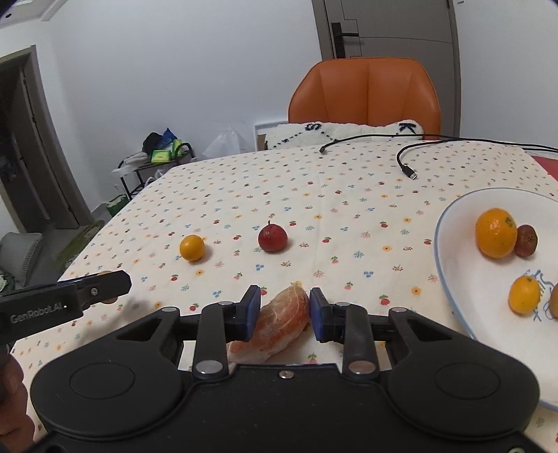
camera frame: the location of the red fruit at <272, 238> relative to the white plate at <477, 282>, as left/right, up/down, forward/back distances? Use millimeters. Left: 150 mm / up: 31 mm / forward: 71 mm.
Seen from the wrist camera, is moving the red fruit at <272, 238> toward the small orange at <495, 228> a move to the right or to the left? Right.
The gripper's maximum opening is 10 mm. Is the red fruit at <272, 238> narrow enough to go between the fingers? No.
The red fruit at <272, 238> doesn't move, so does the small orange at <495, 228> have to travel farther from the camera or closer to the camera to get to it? Farther.
